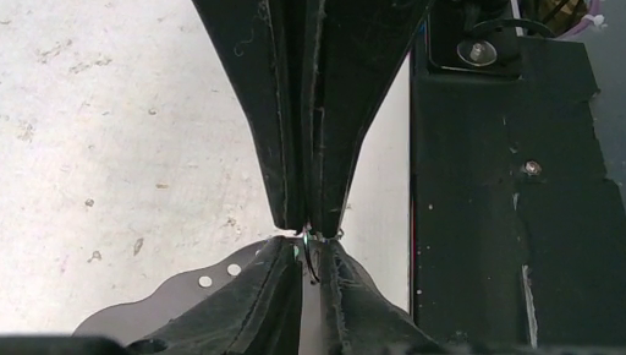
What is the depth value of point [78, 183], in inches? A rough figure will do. 13
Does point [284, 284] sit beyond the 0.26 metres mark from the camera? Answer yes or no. no
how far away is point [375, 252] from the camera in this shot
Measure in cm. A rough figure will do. 31
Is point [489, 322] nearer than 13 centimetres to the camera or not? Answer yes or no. no
